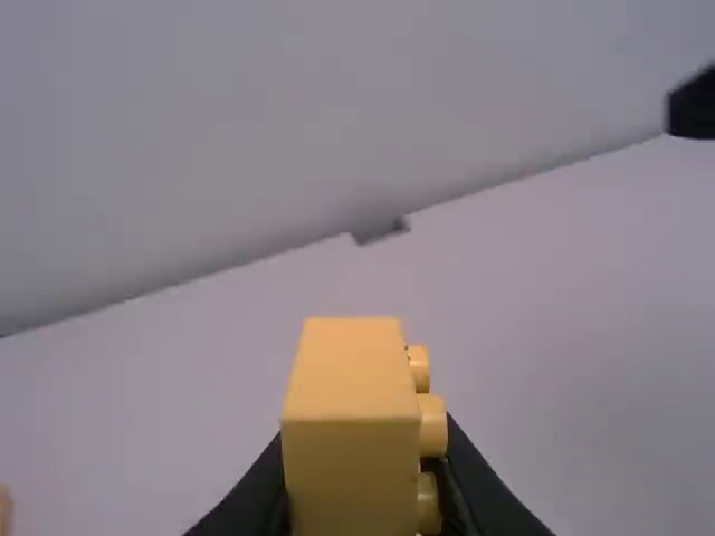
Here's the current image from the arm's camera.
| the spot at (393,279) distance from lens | 0.441 meters. |
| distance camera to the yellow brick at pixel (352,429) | 0.060 meters. |
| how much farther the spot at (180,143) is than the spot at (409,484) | 0.329 meters. |
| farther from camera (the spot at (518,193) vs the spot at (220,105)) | The spot at (518,193). |
